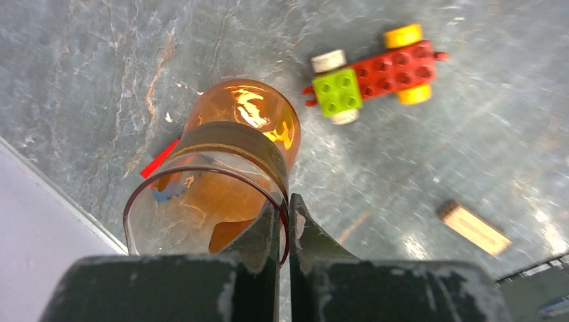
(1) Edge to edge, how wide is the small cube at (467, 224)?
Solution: 2.7 cm
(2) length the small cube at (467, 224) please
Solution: 8.2 cm
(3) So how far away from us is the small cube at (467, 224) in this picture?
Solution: 30.5 cm
